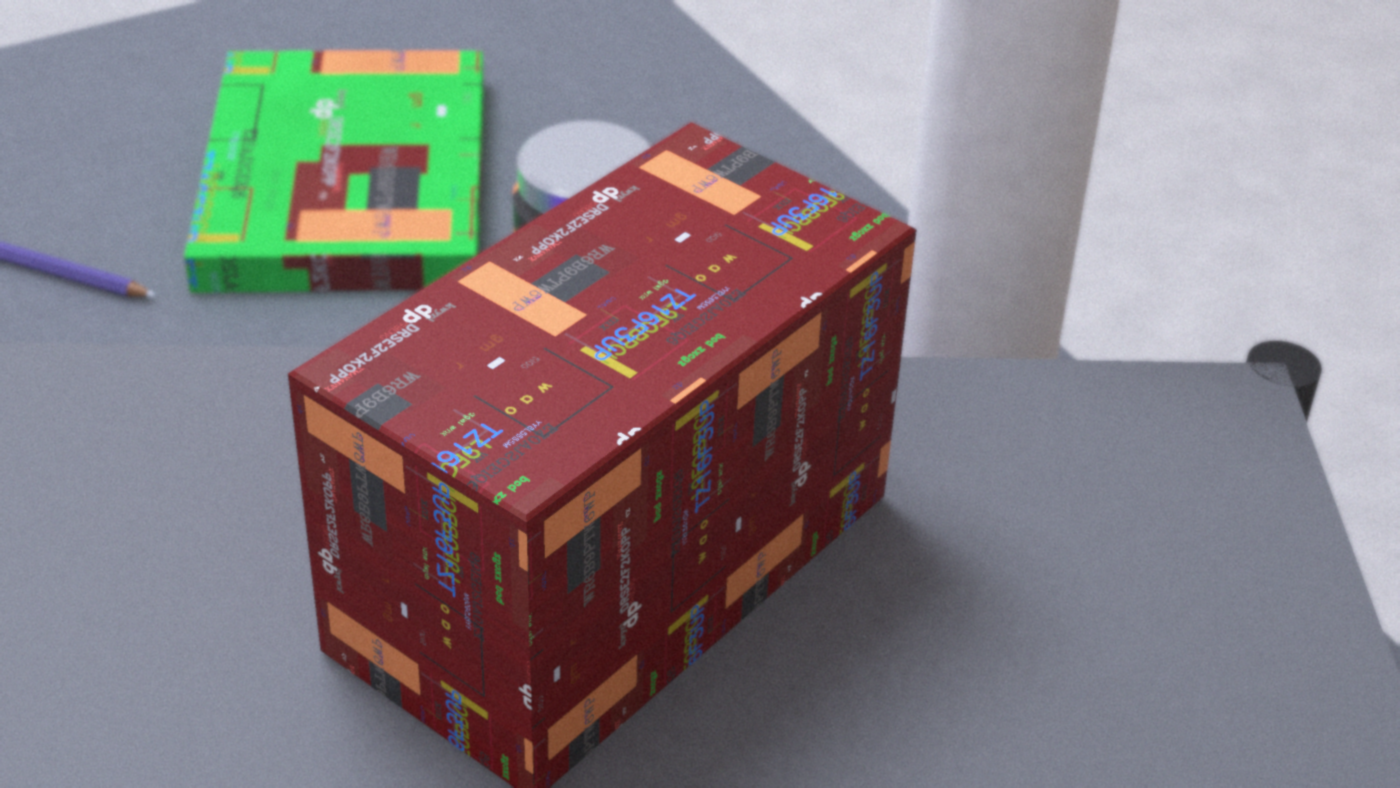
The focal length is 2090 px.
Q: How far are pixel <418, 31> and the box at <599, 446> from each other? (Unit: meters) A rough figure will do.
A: 0.84 m
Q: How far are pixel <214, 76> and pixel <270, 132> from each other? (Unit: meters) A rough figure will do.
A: 0.10 m
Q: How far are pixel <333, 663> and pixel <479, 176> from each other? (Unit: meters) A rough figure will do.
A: 0.63 m
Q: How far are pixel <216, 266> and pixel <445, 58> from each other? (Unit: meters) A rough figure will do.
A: 0.21 m
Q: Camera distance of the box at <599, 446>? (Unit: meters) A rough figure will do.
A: 0.38 m
